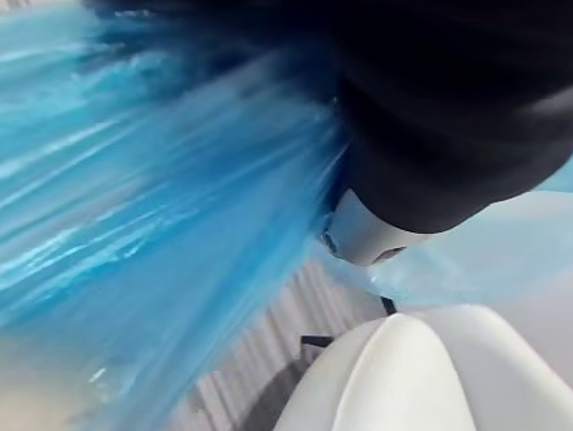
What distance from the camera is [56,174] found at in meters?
0.076

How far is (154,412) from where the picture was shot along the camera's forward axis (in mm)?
101

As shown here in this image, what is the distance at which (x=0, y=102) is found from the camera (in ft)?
0.231

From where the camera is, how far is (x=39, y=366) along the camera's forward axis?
0.269 ft

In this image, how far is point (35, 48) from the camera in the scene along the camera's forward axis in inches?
2.90

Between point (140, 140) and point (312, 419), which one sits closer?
point (140, 140)

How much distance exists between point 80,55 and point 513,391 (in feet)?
3.608

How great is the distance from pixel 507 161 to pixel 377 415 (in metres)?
0.659

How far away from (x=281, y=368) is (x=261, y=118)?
3.313ft

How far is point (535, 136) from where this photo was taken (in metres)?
0.060

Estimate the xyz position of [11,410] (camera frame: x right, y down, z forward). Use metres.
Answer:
(-0.053, 0.038, 0.083)

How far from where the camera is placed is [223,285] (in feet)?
0.320

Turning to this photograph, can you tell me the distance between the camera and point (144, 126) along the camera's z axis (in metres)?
0.080

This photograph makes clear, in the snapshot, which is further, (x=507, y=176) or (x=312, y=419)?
(x=312, y=419)

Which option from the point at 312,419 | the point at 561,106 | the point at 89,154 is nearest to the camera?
the point at 561,106

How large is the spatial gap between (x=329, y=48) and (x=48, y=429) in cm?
9.1

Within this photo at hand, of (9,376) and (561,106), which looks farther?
(9,376)

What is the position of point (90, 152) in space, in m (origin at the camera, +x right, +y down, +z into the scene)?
(-0.037, -0.012, 0.078)

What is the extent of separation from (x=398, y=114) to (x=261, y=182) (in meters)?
0.035

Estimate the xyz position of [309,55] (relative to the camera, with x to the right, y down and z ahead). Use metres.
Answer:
(0.005, -0.033, 0.079)

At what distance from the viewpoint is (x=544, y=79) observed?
53 millimetres

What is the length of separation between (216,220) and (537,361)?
1065mm

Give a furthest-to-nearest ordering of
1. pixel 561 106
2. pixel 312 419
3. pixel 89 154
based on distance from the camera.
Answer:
1. pixel 312 419
2. pixel 89 154
3. pixel 561 106
